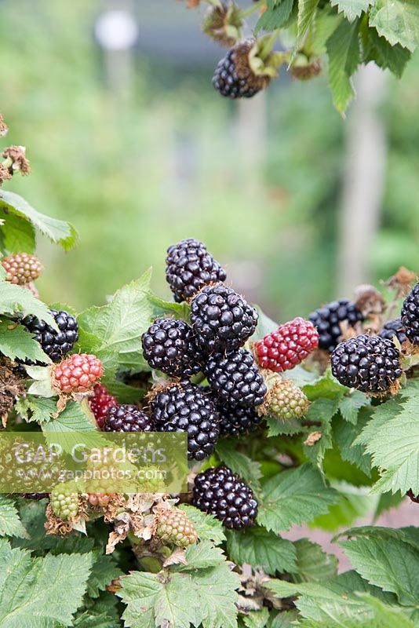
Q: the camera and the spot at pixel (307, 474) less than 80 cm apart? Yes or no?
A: Yes.
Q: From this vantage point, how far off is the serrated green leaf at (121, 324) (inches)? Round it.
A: 14 in.
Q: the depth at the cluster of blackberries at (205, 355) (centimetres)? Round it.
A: 34 cm.
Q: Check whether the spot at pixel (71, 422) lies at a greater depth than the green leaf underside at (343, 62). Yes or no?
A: No.
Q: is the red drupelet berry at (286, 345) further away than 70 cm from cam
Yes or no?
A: No.
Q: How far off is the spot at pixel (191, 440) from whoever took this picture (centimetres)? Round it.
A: 33 cm.
